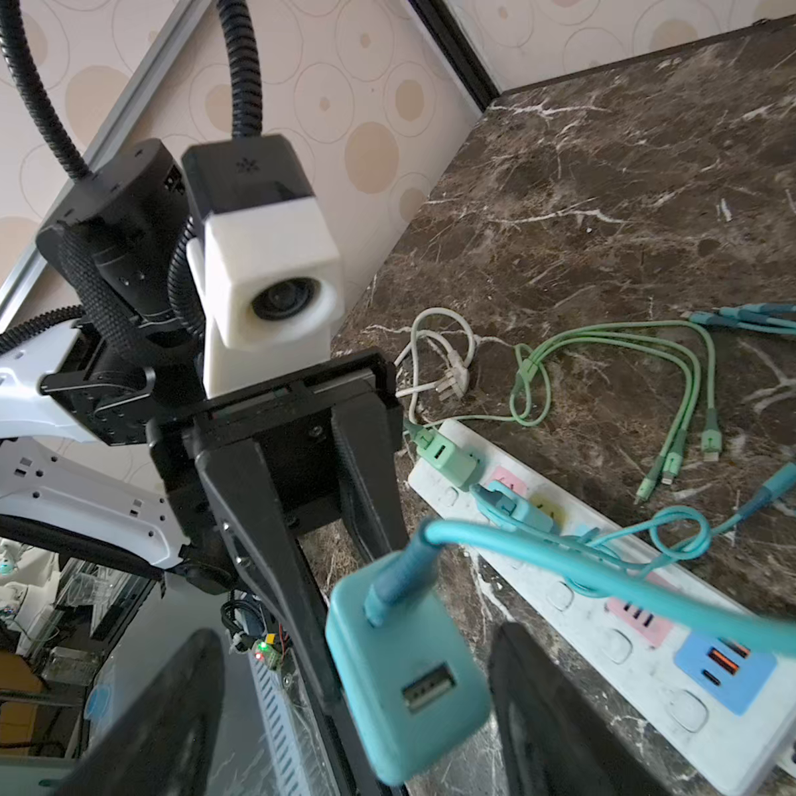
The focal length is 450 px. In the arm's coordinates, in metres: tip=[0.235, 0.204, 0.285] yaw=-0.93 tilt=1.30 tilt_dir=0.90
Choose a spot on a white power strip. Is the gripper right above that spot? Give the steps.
White power strip: pixel (616, 655)
Spot straight below the gripper: (373, 654)
Offset right in the picture ≈ -0.021 m, after correcting for the viewing angle (in raw pixels, the point is right of the landing spot)
Offset up in the picture ≈ 0.047 m
Picture right, in the arm's axes = (cos(yaw), sin(yaw)) = (cos(-0.93), sin(-0.93)) = (0.598, -0.802)
Picture up, in the arm's axes = (-sin(yaw), cos(yaw)) = (0.802, 0.598)
Move = offset right · picture right + offset up · picture up = -0.021 · (0.598, -0.802) + 0.047 · (0.802, 0.598) = (0.025, 0.045) m
New position = tip + move = (0.235, 0.204) + (0.025, 0.045) = (0.260, 0.249) m
Distance to move = √(0.025² + 0.045²) = 0.051 m
Lined up (within 0.02 m)? 0.051 ≥ 0.02, so no
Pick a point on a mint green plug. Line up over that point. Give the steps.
Mint green plug: pixel (448, 458)
Spot straight below the gripper: (373, 654)
Offset right in the picture ≈ -0.086 m, after correcting for the viewing angle (in raw pixels, the point is right of the landing spot)
Offset up in the picture ≈ 0.188 m
Picture right, in the arm's axes = (cos(yaw), sin(yaw)) = (cos(-0.93), sin(-0.93)) = (0.598, -0.802)
Picture up, in the arm's axes = (-sin(yaw), cos(yaw)) = (0.802, 0.598)
Move = offset right · picture right + offset up · picture up = -0.086 · (0.598, -0.802) + 0.188 · (0.802, 0.598) = (0.099, 0.181) m
New position = tip + move = (0.235, 0.204) + (0.099, 0.181) = (0.334, 0.385) m
Distance to move = √(0.099² + 0.181²) = 0.206 m
Already lined up (within 0.02 m)? 0.206 ≥ 0.02, so no
